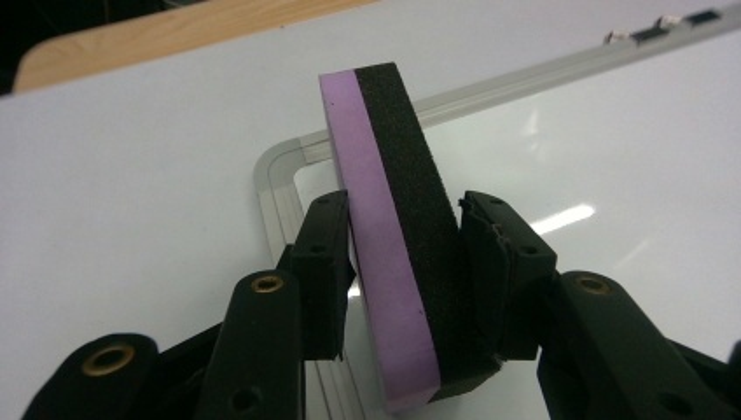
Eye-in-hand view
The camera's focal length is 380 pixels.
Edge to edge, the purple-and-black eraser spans 2.5 cm.
